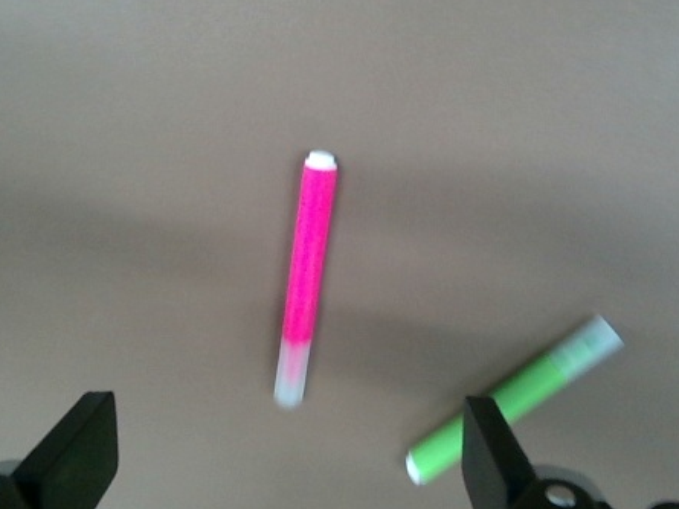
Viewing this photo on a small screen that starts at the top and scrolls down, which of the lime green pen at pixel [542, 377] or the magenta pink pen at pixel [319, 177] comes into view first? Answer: the magenta pink pen
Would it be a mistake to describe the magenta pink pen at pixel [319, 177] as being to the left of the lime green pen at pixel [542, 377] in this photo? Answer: no
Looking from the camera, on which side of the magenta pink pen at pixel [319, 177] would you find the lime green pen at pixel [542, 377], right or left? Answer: right
